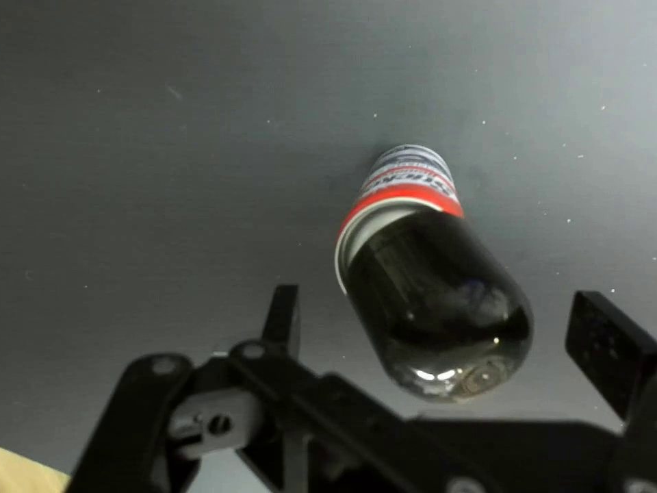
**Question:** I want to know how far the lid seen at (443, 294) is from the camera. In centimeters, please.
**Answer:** 14.3 cm.

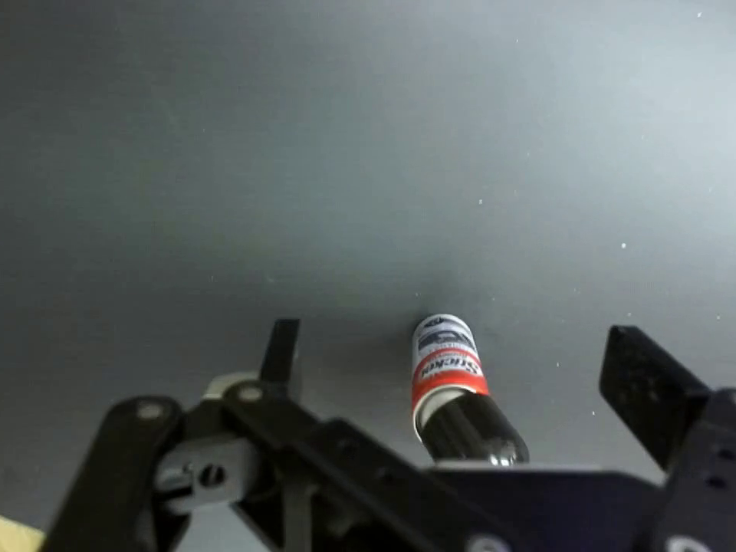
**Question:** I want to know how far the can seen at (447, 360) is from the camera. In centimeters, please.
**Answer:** 39.5 cm.

